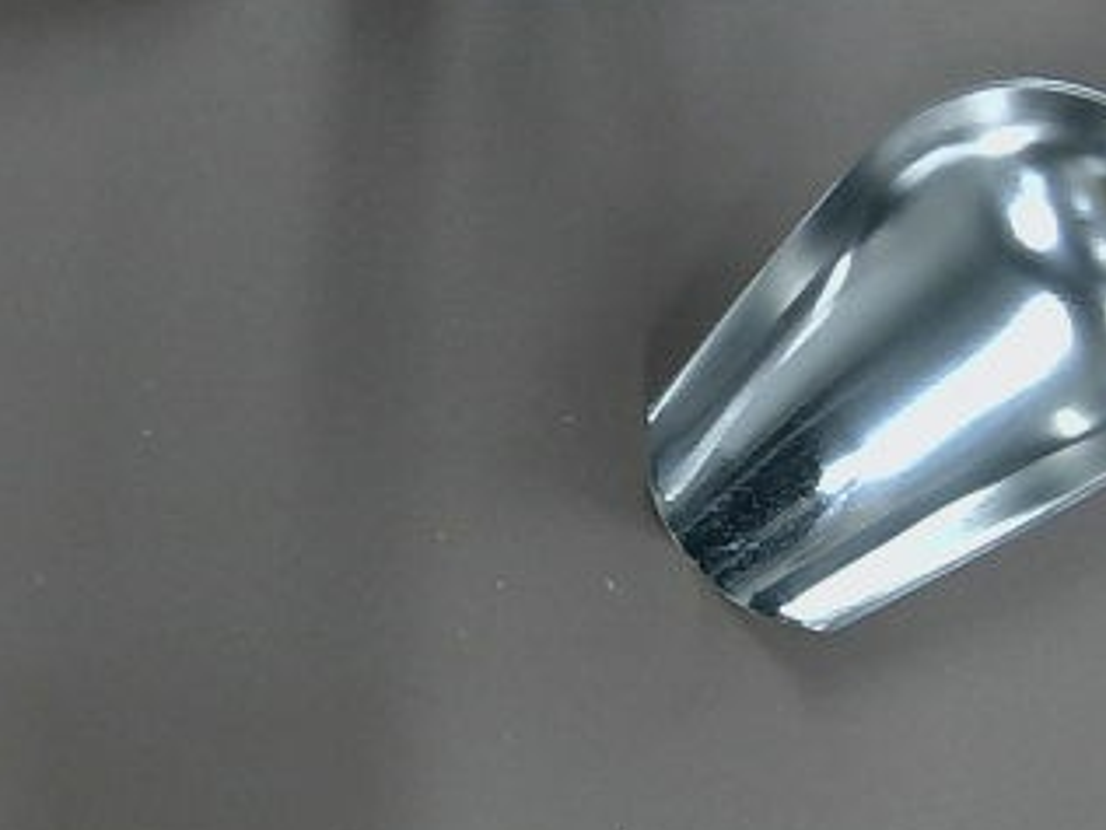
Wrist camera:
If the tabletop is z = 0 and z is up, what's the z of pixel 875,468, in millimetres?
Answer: 20 millimetres
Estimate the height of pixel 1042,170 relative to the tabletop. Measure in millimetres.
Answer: 31 millimetres
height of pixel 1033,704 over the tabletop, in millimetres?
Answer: 0 millimetres
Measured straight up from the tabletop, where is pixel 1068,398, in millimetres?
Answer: 23 millimetres
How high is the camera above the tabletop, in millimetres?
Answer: 404 millimetres
